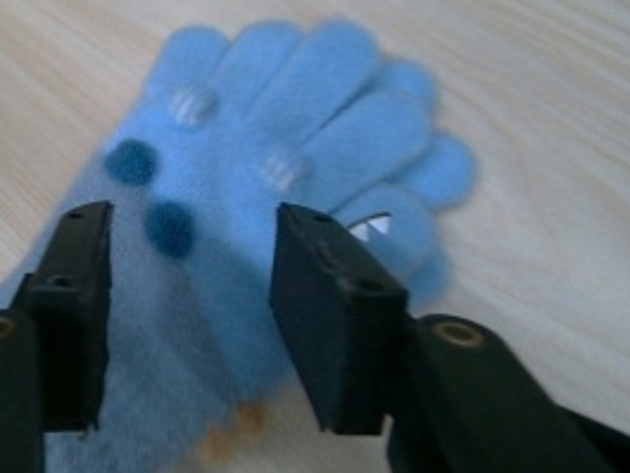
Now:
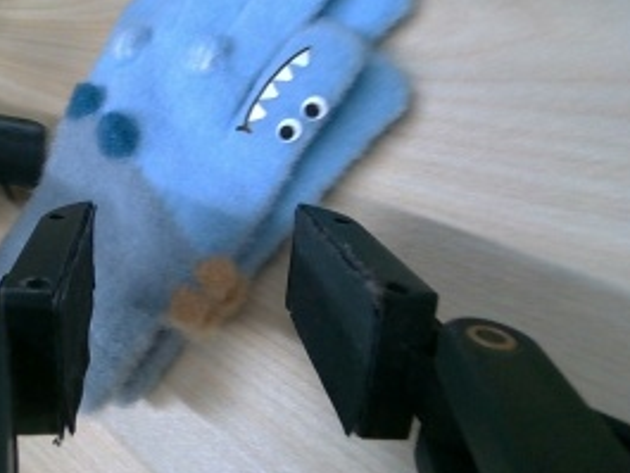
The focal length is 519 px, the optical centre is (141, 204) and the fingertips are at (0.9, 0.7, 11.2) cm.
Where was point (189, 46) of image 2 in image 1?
[265, 150]
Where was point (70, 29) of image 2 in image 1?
[75, 6]
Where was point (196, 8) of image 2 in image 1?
[276, 104]
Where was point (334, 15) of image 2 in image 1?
[407, 178]
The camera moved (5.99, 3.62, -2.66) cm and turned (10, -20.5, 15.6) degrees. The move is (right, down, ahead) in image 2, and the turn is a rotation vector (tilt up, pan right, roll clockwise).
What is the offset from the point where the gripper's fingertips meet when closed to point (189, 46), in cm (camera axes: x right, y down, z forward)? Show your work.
Match in image 1: (265, 150)
Lens distortion: small
Without the rotation = (265, 150) rotated by (-10, 20.5, -15.6) degrees = (475, 175)
Shift in x = 475 − 189 = 286 px
Pixels from centre = 475 − 141 = 334 px
Depth = (focal length × move right − pixels from centre × move ahead) / shift = (519 × 5.99 − 334 × (-2.66)) / 286 = (3108.81 − (-888.44)) / 286 = 3997.25 / 286 = 14.0 cm
Right of the camera = (x − centre x) × depth / focal length = (189 − 141) × 14.0 / 519 = 1.3 cm
Down from the camera = (y − centre y) × depth / focal length = (46 − 204) × 14.0 / 519 = -4.3 cm
Offset = (right, down, depth) − fingertips = (1.3, -4.3, 14.0) − (0.9, 0.7, 11.2) = (0.4, -5.0, 2.8) cm
Would closing now pinch that exact spot? no
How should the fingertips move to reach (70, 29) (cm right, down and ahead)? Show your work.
Match in image 1: (75, 6)
Lens distortion: small
Without the rotation = (75, 6) rotated by (-10, 20.5, -15.6) degrees = (223, 102)
Shift in x = 223 − 70 = 153 px
Pixels from centre = 223 − 141 = 82 px
Depth = (focal length × move right − pixels from centre × move ahead) / shift = (519 × 5.99 − 82 × (-2.66)) / 153 = (3108.81 − (-218.12)) / 153 = 3326.93 / 153 = 21.7 cm
Right of the camera = (x − centre x) × depth / focal length = (70 − 141) × 21.7 / 519 = -3.0 cm
Down from the camera = (y − centre y) × depth / focal length = (29 − 204) × 21.7 / 519 = -7.3 cm
Offset = (right, down, depth) − fingertips = (-3.0, -7.3, 21.7) − (0.9, 0.7, 11.2) = (-3.9, -8.0, 10.5) cm
Would closing now pinch that exact spot? no
